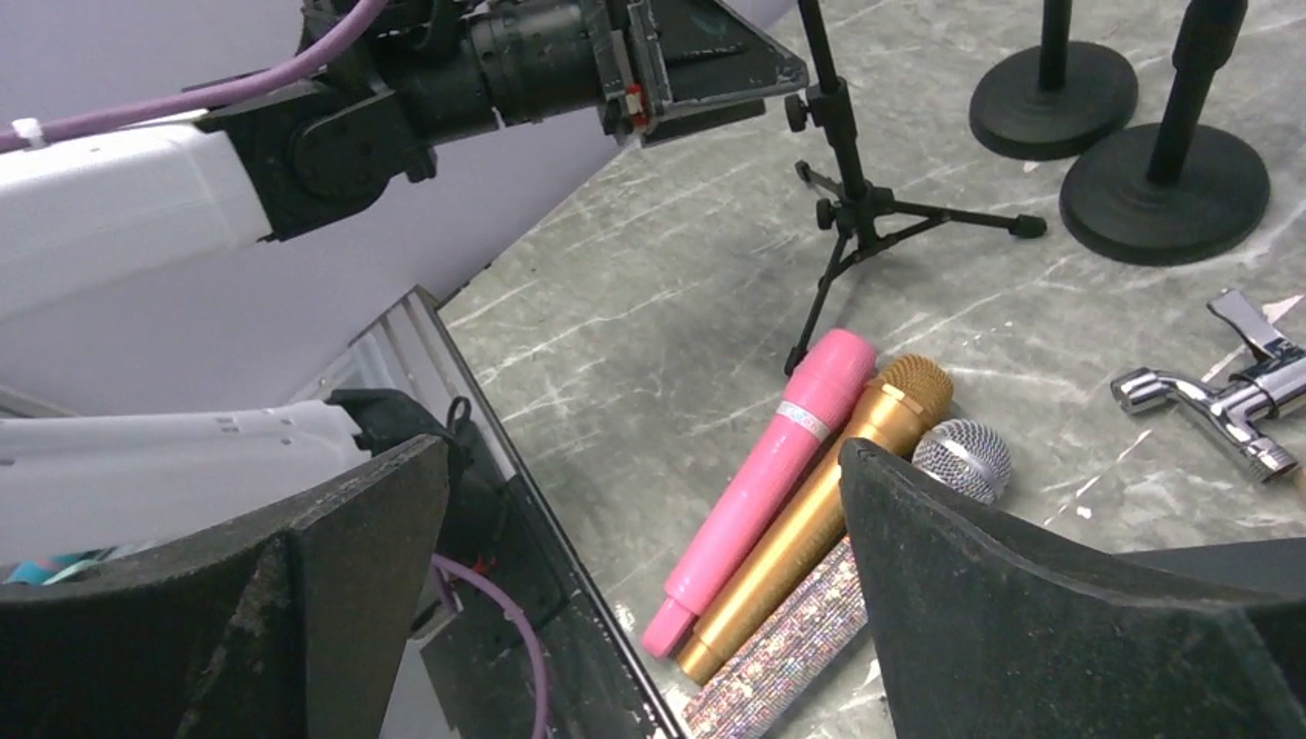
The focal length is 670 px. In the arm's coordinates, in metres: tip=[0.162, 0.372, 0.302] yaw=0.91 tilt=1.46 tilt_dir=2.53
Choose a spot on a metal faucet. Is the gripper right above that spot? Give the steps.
Metal faucet: at (1263, 393)
Spot straight below the gripper: (866, 663)
Error right in the picture ≈ 0.223 m
Error up in the picture ≈ 0.111 m
Picture right, in the arm's axes = (cos(yaw), sin(yaw)) = (cos(0.91), sin(0.91)) = (0.614, 0.790)
Picture up, in the arm's axes = (-sin(yaw), cos(yaw)) = (-0.790, 0.614)
Move = error right × picture right + error up × picture up = 0.223 × (0.614, 0.790) + 0.111 × (-0.790, 0.614) = (0.049, 0.244) m
New position = tip + move = (0.162, 0.372) + (0.049, 0.244) = (0.211, 0.616) m
Length of the move = √(0.049² + 0.244²) = 0.249 m
Lined up (within 0.02 m)? 0.249 ≥ 0.02, so no
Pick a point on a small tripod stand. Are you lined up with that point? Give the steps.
Small tripod stand: at (863, 200)
Spot straight below the gripper: (866, 663)
Error right in the picture ≈ 0.053 m
Error up in the picture ≈ 0.271 m
Picture right, in the arm's axes = (cos(yaw), sin(yaw)) = (cos(0.91), sin(0.91)) = (0.614, 0.790)
Picture up, in the arm's axes = (-sin(yaw), cos(yaw)) = (-0.790, 0.614)
Move = error right × picture right + error up × picture up = 0.053 × (0.614, 0.790) + 0.271 × (-0.790, 0.614) = (-0.182, 0.208) m
New position = tip + move = (0.162, 0.372) + (-0.182, 0.208) = (-0.020, 0.580) m
Length of the move = √((-0.182)² + 0.208²) = 0.276 m
Lined up (within 0.02 m)? 0.276 ≥ 0.02, so no
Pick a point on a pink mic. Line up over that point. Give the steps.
Pink mic: at (823, 391)
Spot straight below the gripper: (866, 663)
Error right in the picture ≈ 0.005 m, ignoring height (the point only appears left of the landing spot because of the viewpoint)
Error up in the picture ≈ 0.151 m
Picture right, in the arm's axes = (cos(yaw), sin(yaw)) = (cos(0.91), sin(0.91)) = (0.614, 0.790)
Picture up, in the arm's axes = (-sin(yaw), cos(yaw)) = (-0.790, 0.614)
Move = error right × picture right + error up × picture up = 0.005 × (0.614, 0.790) + 0.151 × (-0.790, 0.614) = (-0.116, 0.097) m
New position = tip + move = (0.162, 0.372) + (-0.116, 0.097) = (0.046, 0.469) m
Length of the move = √((-0.116)² + 0.097²) = 0.151 m
Lined up already (within 0.02 m)? 0.151 ≥ 0.02, so no
